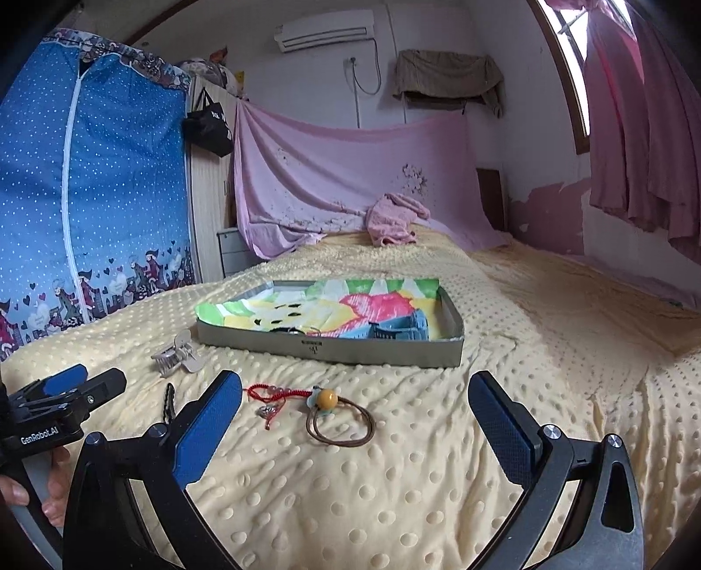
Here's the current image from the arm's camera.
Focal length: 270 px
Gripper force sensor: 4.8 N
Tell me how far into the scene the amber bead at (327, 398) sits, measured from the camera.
21.0 centimeters.
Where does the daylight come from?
The window at upper right
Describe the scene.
A bedroom with a bed under a cream, dimpled cover, where a shallow open box with a colorful lining sits among hair accessories. Gripper jaws with blue pads reach in from the front, and part of another gripper held by a hand shows at the left. Behind are a pink hanging sheet, a blue patterned wardrobe cover, a wall air conditioner and a window with pink curtains.
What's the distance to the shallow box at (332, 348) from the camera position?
28.5 centimeters.
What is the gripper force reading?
4.8 N
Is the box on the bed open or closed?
Open
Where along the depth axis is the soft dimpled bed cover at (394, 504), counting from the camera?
13.0 centimeters.
